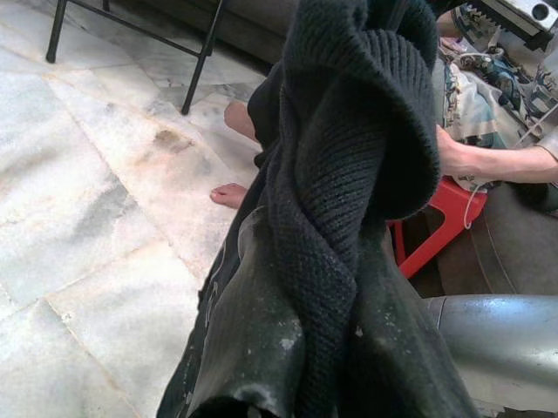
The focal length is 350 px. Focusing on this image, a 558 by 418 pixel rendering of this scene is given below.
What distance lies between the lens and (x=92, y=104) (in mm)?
952

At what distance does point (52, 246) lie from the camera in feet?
2.31

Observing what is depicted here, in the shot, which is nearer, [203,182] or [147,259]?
[147,259]

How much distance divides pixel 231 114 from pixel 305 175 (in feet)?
3.15

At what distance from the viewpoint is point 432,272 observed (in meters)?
0.90

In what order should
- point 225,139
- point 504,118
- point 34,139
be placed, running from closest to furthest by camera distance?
point 504,118
point 34,139
point 225,139

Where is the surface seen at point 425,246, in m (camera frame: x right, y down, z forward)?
(0.381, 0.086, 0.880)

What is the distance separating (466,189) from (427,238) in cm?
17.3

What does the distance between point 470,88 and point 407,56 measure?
0.76 m

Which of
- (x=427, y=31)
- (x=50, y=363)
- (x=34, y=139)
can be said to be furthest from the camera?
(x=34, y=139)

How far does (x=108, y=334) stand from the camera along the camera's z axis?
2.181ft

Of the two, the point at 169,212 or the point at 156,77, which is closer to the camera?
the point at 169,212

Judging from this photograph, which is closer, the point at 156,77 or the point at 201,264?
the point at 201,264

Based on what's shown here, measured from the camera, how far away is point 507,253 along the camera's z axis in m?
0.74

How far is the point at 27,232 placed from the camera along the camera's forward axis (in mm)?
699

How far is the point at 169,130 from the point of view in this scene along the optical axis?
1.03 m

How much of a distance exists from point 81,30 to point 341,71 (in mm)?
1342

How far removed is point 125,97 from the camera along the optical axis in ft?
3.36

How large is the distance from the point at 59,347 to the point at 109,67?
0.83 metres

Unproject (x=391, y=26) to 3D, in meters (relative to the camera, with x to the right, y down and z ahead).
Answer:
(0.021, -0.033, 0.061)

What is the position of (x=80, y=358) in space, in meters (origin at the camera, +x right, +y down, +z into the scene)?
(-0.349, 0.261, 0.624)

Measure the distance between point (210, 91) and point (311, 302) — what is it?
1271 mm

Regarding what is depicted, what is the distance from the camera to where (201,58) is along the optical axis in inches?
41.85
